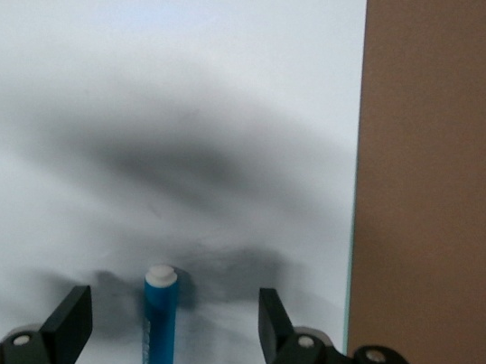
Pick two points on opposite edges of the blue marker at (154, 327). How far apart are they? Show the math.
Actual span ~ 1.6 cm
Edges: (143, 326), (175, 329)
Span in pixels = sqrt((175 - 143)**2 + (329 - 326)**2) = 32 px
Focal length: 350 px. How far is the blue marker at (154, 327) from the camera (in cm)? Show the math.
Depth = focal length * actual span / span in pixels = 350 * 1.6 / 32 = 17.5 cm
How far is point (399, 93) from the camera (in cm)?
16.1
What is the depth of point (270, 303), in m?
0.136
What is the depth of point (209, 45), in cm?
15.5
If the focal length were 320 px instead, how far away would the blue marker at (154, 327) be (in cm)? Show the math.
Depth = focal length * actual span / span in pixels = 320 * 1.6 / 32 = 16.0 cm
